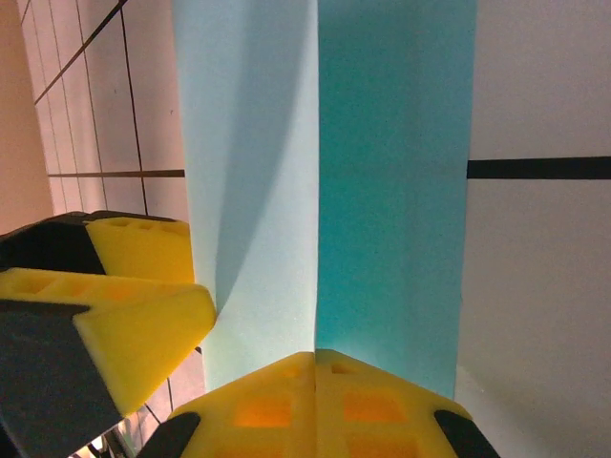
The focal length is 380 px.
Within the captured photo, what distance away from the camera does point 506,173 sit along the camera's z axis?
0.252ft

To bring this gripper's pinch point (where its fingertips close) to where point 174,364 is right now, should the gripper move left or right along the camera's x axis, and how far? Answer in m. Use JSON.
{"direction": "left", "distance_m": 0.043}

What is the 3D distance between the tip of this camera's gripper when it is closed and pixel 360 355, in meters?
0.03

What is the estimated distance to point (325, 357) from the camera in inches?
3.35

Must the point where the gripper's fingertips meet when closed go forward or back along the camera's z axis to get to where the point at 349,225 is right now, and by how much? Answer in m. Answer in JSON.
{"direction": "forward", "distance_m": 0.018}

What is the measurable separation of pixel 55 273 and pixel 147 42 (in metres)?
0.14

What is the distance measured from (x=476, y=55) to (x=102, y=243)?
6.11 inches

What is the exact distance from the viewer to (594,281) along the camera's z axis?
0.07m

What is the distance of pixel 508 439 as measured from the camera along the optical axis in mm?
86

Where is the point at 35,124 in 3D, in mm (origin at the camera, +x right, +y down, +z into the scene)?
(-413, -167, 572)

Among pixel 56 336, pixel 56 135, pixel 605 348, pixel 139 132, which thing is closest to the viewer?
pixel 605 348

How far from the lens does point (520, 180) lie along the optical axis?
75 millimetres

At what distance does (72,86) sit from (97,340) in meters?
0.34

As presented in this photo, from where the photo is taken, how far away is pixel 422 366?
0.330 ft

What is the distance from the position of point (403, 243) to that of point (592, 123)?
0.05 m

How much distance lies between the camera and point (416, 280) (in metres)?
0.10

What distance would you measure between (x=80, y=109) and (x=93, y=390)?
0.31m

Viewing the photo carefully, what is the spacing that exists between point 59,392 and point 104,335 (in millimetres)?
22

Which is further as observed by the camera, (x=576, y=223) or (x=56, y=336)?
(x=56, y=336)

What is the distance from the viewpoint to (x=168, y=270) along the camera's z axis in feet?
0.55

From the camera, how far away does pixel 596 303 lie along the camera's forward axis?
6.9 centimetres

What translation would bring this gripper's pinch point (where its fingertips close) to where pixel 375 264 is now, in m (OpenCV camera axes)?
(0.018, -0.025, 0.013)

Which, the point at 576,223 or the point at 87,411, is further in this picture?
the point at 87,411

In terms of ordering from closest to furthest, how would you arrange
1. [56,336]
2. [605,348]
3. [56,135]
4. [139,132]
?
[605,348] → [56,336] → [139,132] → [56,135]

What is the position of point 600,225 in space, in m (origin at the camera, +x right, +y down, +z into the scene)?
(0.053, -0.001, 0.066)

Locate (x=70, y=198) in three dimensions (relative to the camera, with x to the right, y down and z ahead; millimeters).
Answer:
(-280, -41, 445)

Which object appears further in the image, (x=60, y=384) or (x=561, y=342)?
(x=60, y=384)
